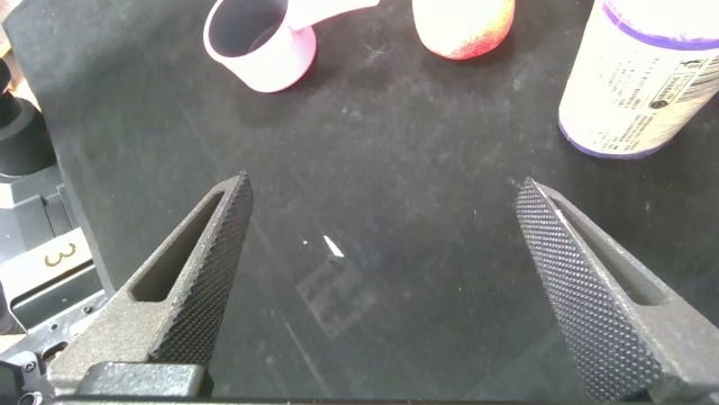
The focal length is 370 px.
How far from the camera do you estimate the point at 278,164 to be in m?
0.319

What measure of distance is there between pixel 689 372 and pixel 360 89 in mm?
283

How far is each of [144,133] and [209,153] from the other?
0.103m

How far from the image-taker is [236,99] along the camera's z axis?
35.9cm

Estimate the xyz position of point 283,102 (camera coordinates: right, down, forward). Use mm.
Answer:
(-68, -95, 337)

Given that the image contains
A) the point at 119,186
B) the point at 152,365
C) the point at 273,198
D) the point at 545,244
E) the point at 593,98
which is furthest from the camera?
the point at 119,186

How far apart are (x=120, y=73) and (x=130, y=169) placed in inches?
5.56

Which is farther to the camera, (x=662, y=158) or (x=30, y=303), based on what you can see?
(x=30, y=303)

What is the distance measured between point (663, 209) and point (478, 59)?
15.9cm

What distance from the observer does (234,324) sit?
29.1 cm

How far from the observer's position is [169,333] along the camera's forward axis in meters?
0.076

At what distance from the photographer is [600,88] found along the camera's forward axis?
0.179 meters

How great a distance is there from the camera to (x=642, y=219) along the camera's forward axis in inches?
8.42

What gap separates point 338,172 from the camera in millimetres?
295

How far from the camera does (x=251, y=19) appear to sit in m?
0.351

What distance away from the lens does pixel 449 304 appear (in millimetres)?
238

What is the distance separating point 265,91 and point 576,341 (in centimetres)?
32.5

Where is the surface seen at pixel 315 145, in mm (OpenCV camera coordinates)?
(-35, -51, 310)

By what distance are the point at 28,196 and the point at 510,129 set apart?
1.922ft

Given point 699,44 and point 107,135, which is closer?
point 699,44

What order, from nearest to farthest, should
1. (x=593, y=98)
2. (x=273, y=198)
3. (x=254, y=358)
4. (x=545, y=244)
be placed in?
1. (x=545, y=244)
2. (x=593, y=98)
3. (x=254, y=358)
4. (x=273, y=198)

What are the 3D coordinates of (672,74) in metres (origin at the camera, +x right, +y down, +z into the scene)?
(0.130, -0.054, 0.148)

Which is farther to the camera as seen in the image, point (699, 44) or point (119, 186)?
point (119, 186)
